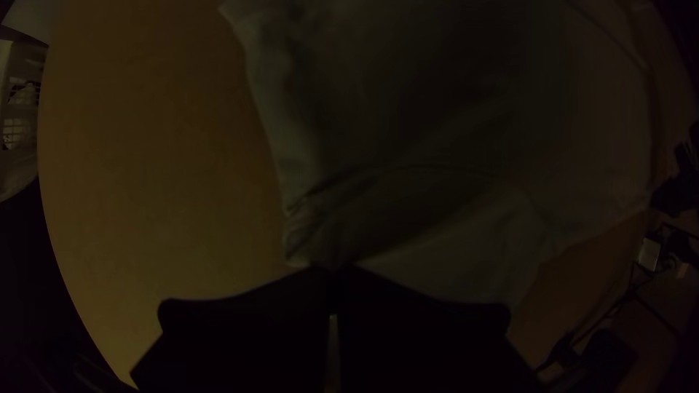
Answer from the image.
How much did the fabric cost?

The photo doesn't show what the fabric cost, so I can't tell.

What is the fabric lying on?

A smooth, tan tabletop

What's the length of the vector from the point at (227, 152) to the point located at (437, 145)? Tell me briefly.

That's roughly 117 millimeters.

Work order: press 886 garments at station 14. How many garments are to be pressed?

The work order says to press 886 garments.

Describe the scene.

A dim, wide-angle view looks down at a pale, wrinkled piece of fabric spread on a tan surface. Dark gripper fingers reach in from the bottom edge. A light-coloured basket is partly visible at the left, and dark cables and other items are at the right.

